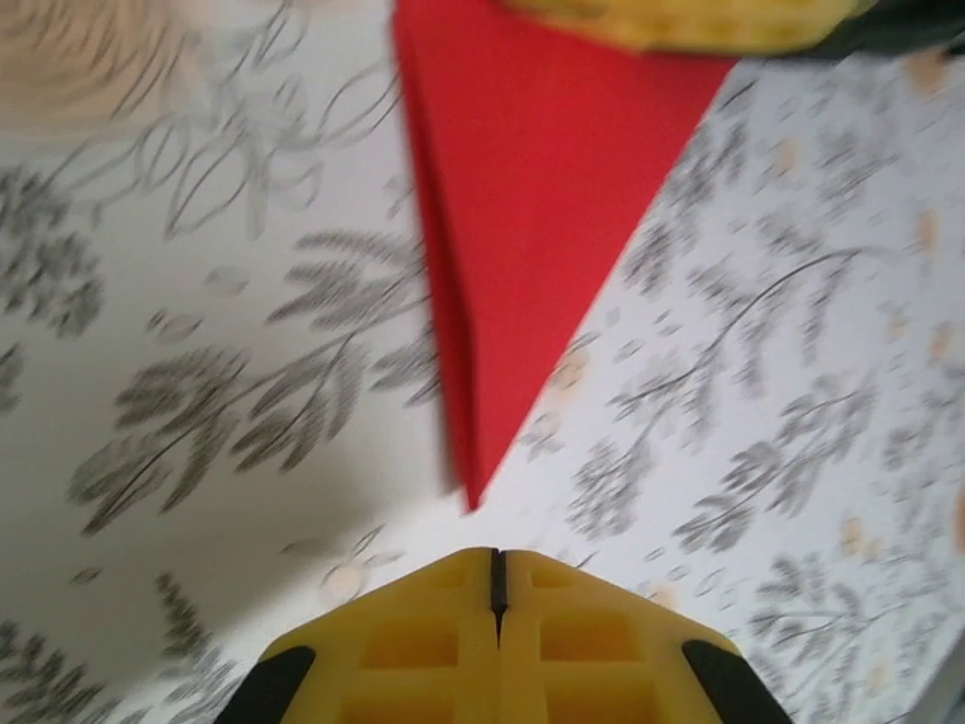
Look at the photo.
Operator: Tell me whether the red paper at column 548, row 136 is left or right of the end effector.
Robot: right
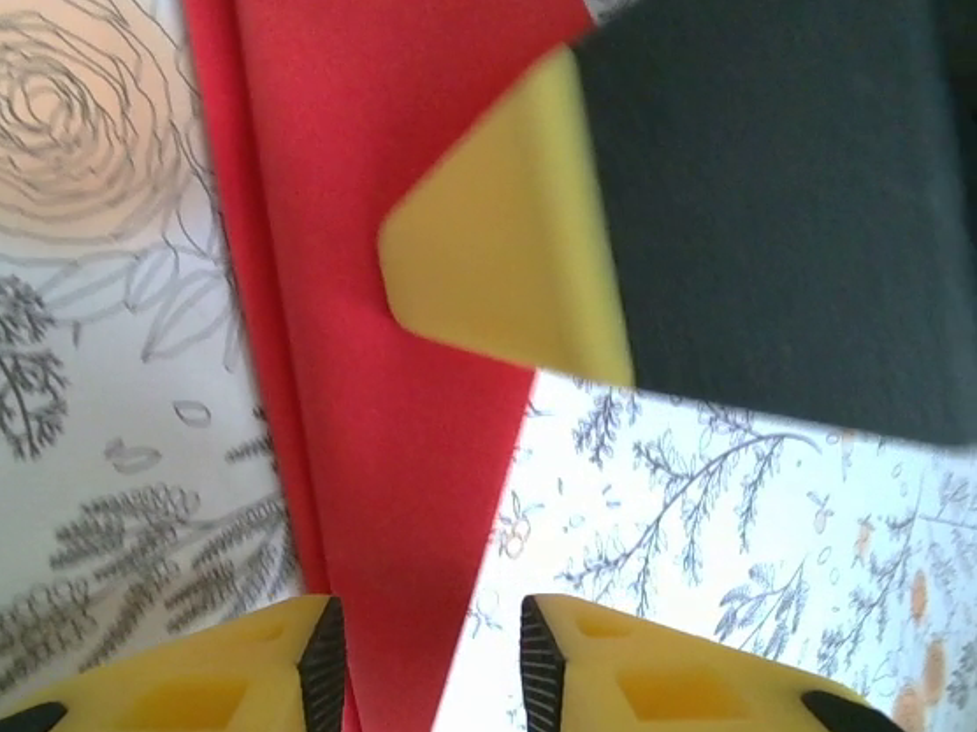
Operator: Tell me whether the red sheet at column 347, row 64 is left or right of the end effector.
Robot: left
